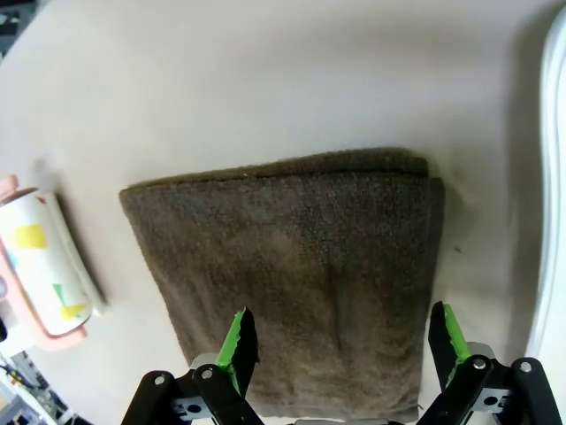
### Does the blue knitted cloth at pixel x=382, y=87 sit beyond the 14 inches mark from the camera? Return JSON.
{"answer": null}

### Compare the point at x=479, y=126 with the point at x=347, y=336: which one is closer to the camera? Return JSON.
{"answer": "point at x=479, y=126"}

